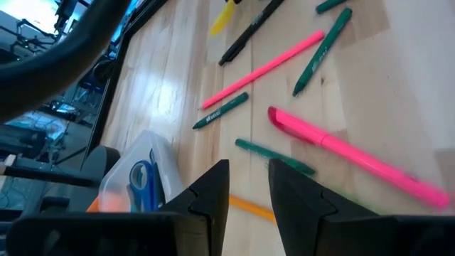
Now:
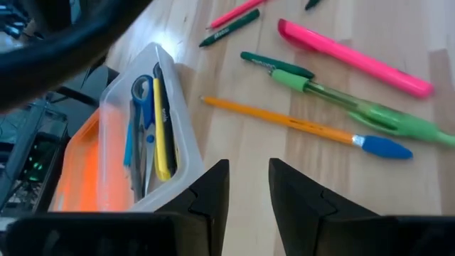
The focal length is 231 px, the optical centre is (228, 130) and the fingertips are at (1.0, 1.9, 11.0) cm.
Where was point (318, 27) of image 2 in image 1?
[308, 114]
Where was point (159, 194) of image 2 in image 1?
out of view
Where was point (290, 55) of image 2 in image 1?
[286, 145]
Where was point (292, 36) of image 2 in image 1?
[285, 125]
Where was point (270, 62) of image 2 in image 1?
[267, 154]
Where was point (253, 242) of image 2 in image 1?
out of view
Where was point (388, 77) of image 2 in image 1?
[395, 182]
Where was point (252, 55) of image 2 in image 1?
[247, 144]
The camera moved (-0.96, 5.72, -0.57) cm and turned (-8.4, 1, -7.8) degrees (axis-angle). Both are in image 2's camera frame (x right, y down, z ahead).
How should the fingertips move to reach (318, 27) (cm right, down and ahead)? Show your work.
In image 1: (308, 114)
Lens distortion: small
With the camera's turn undone = (308, 114) rotated by (8.4, -1, 7.8) degrees = (309, 91)
Parallax in y = 91 − 27 = 64 px
Pixels from centre = 91 − 130 = -39 px
Depth = (focal length × move down − pixels from centre × move ahead) / parallax = (231 × 5.72 − (-39) × (-0.57)) / 64 = (1321.32 − 22.23) / 64 = 1299.09 / 64 = 20.3 cm
Right of the camera = (x − centre x) × depth / focal length = (318 − 228) × 20.3 / 231 = 7.9 cm
Down from the camera = (y − centre y) × depth / focal length = (27 − 130) × 20.3 / 231 = -9.1 cm
Offset = (right, down, depth) − fingertips = (7.9, -9.1, 20.3) − (1.0, 1.9, 11.0) = (6.9, -11.0, 9.3) cm
Would the fingertips close on that exact spot? no
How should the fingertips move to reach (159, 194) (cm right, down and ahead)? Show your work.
In image 1: out of view, so can't triangulate
Estimated depth ≈ 20.4 cm
Right of the camera = (x − centre x) × depth / focal length = (159 − 228) × 20.4 / 231 = -6.1 cm
Down from the camera = (y − centre y) × depth / focal length = (194 − 130) × 20.4 / 231 = 5.7 cm
Offset = (right, down, depth) − fingertips = (-6.1, 5.7, 20.4) − (1.0, 1.9, 11.0) = (-7.1, 3.8, 9.4) cm
Would the fingertips close on that exact spot? no
